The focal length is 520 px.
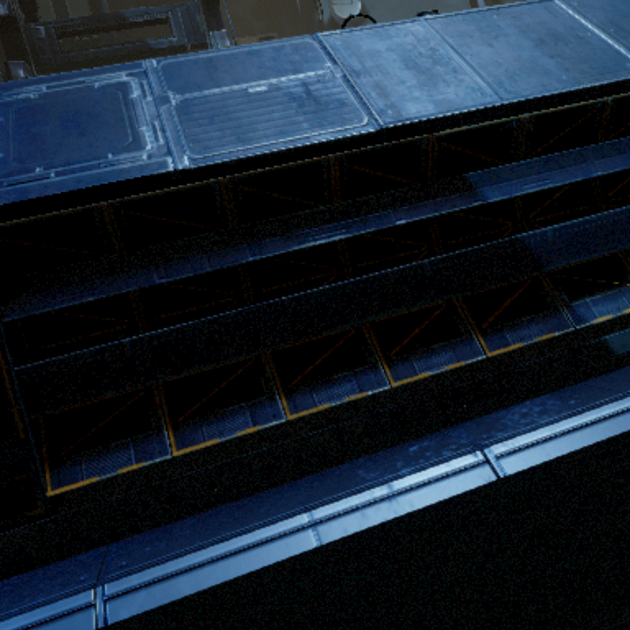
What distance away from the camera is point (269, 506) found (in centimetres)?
211

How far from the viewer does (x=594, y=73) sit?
111 inches

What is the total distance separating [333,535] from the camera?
1926mm

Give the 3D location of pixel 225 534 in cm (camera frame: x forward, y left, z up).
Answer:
(197, 33, -80)

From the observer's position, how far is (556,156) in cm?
267

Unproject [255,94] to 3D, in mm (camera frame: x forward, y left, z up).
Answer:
(2582, 304, 1115)

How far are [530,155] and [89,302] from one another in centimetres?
234

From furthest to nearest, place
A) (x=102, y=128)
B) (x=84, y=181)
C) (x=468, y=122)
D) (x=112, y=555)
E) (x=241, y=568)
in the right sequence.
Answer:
(x=468, y=122) > (x=102, y=128) > (x=84, y=181) > (x=112, y=555) > (x=241, y=568)

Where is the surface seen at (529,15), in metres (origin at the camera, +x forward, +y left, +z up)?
(3.15, -1.30, 1.83)

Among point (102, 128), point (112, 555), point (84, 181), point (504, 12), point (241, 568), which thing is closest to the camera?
point (241, 568)

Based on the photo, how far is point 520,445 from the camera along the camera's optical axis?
2.16m

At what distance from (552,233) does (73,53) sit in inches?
484

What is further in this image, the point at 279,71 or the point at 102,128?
the point at 279,71

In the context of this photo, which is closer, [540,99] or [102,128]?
[102,128]

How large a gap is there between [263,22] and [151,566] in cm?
2055

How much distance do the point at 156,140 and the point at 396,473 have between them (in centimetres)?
179

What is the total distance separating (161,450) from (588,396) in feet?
6.23

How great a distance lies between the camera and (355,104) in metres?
2.57

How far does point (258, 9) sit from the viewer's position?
18.7m

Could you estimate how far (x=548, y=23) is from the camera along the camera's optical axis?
10.2 feet

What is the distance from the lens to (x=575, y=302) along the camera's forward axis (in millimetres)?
2706

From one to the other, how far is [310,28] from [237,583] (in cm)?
1785

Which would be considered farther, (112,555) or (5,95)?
(5,95)
